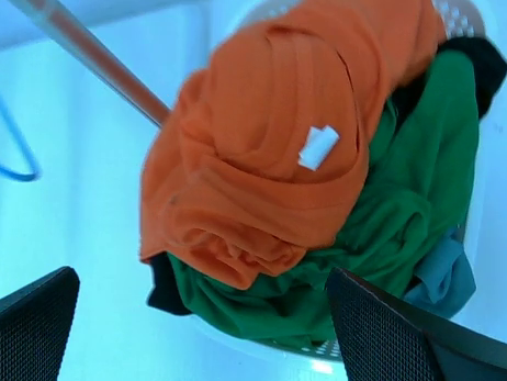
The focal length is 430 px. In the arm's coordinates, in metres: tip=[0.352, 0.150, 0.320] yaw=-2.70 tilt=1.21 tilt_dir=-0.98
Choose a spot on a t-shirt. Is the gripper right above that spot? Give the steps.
T-shirt: at (290, 154)
Going straight down, the gripper lands at: (302, 313)
Error right in the image ~ 0.010 m (measured in the arm's xy plane; from this camera angle, the point appears left of the landing spot)
Error up in the image ~ 0.097 m
Image right, in the arm's axes = (cos(yaw), sin(yaw)) = (cos(-2.70), sin(-2.70)) = (-0.904, -0.427)
Image up, in the arm's axes = (-sin(yaw), cos(yaw)) = (0.427, -0.904)
Move = error right * image right + error up * image up = 0.010 * (-0.904, -0.427) + 0.097 * (0.427, -0.904) = (0.032, -0.092) m
Target = tip + move = (0.352, 0.150) + (0.032, -0.092) = (0.384, 0.058) m
Length of the move = sqrt(0.032**2 + (-0.092)**2) = 0.097 m
Lined up (within 0.02 m)? 0.097 >= 0.02, so no
